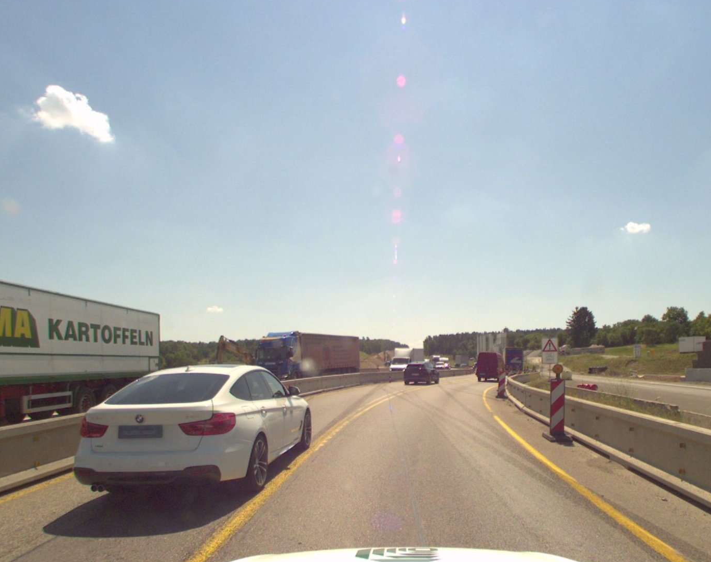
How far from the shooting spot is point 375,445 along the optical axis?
8.92 meters

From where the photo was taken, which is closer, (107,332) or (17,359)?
(17,359)

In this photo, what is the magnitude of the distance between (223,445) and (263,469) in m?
1.64

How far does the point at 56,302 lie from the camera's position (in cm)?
1397

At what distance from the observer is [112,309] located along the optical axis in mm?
16763

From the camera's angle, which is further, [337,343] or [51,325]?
[337,343]

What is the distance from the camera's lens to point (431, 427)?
37.2ft

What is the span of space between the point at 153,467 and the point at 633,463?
612 centimetres

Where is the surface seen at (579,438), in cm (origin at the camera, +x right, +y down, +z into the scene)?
(431, 295, 904)

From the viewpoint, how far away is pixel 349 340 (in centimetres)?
4811

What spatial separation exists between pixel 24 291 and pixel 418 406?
1173cm

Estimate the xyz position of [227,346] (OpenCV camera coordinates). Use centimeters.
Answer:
(-1306, 683, 5269)

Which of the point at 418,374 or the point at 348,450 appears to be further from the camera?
the point at 418,374

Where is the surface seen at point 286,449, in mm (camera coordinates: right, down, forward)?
(-994, 2454, 7245)

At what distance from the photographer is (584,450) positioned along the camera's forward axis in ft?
27.2

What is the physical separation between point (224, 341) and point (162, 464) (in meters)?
50.0

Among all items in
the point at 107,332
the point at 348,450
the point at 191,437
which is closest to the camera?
the point at 191,437

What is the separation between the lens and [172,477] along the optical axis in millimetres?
4135

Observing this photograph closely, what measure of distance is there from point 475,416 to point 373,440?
532cm

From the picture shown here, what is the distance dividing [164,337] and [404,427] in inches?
486

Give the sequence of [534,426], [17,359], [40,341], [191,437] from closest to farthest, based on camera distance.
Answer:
[191,437], [534,426], [17,359], [40,341]

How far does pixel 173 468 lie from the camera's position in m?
4.21

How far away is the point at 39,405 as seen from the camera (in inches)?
607
